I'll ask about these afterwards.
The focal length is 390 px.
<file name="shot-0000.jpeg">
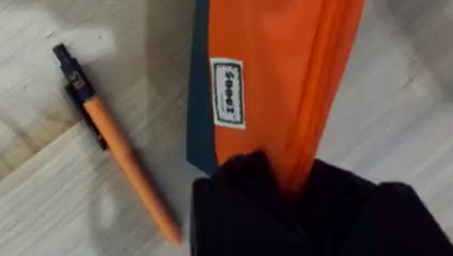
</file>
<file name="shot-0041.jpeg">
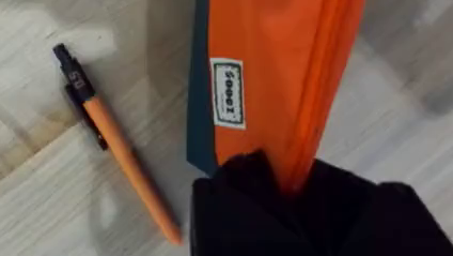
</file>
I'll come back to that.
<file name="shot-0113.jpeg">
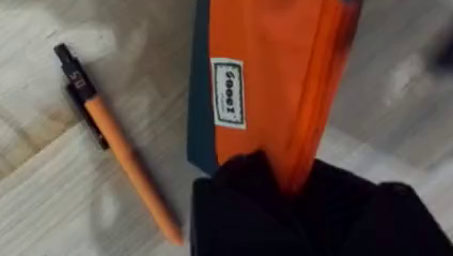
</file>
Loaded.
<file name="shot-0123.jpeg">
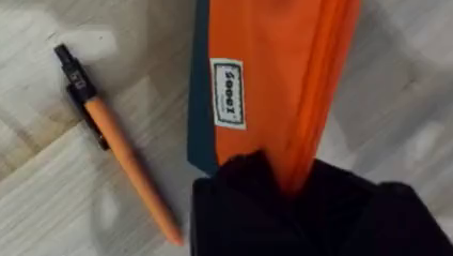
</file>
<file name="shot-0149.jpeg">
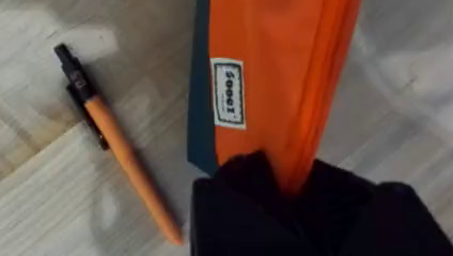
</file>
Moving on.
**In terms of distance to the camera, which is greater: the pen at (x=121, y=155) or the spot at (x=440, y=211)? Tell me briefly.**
Looks like the spot at (x=440, y=211).

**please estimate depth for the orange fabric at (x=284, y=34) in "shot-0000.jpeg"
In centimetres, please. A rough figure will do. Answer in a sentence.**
I'd estimate 17cm.

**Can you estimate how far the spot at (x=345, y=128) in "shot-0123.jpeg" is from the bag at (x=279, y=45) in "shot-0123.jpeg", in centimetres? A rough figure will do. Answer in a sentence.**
That's roughly 14cm.

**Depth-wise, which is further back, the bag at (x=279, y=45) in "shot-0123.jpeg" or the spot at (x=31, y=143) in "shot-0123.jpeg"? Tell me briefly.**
Looks like the spot at (x=31, y=143) in "shot-0123.jpeg".

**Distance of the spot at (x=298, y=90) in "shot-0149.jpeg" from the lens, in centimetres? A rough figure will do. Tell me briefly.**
Approximately 17cm.

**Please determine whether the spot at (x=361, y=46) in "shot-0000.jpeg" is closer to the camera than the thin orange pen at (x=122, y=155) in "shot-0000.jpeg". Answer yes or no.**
No.

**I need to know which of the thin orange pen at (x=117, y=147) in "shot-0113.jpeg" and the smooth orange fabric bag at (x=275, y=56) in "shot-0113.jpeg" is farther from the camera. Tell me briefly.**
The thin orange pen.

